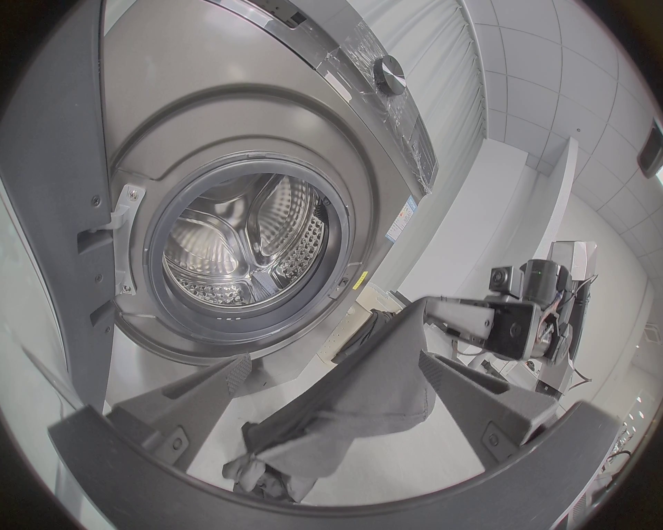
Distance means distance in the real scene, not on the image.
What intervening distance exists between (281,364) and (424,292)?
2366 mm

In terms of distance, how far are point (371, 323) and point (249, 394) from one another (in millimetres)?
474

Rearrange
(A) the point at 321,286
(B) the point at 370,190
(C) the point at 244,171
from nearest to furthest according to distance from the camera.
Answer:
(C) the point at 244,171
(B) the point at 370,190
(A) the point at 321,286

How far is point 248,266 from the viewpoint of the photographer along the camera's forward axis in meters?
0.55

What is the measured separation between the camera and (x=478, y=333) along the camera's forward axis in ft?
0.38

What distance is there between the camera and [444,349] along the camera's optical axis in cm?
164.9

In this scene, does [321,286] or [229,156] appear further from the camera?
[321,286]

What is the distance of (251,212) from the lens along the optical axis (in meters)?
0.46

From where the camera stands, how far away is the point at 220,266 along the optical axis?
1.640ft

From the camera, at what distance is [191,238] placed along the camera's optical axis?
0.40 metres

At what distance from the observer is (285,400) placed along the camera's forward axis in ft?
1.64

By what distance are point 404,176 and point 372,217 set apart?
10.2 cm

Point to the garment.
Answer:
[373, 386]

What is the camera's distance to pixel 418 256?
234.1 centimetres

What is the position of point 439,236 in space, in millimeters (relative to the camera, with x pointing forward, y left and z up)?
(2268, -1502, 397)

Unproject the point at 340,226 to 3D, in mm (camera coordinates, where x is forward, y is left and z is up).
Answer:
(293, -15, 64)

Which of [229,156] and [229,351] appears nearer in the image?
[229,156]

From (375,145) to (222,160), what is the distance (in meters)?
0.21
